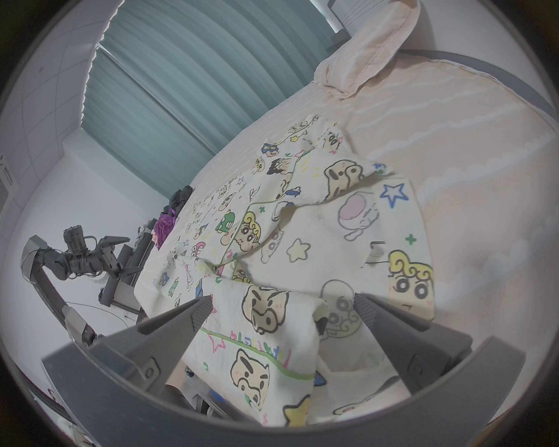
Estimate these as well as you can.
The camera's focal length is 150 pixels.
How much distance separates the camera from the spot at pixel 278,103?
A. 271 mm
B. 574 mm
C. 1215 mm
C. 1215 mm
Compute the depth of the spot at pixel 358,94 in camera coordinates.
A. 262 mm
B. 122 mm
A. 262 mm
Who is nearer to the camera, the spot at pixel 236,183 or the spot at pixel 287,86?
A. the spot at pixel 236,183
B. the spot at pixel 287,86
A. the spot at pixel 236,183
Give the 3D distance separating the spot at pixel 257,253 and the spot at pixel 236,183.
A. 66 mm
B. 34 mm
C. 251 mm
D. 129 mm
C. 251 mm
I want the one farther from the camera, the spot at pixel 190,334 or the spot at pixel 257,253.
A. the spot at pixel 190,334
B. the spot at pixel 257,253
B. the spot at pixel 257,253
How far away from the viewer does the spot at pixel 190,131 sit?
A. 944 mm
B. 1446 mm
B. 1446 mm
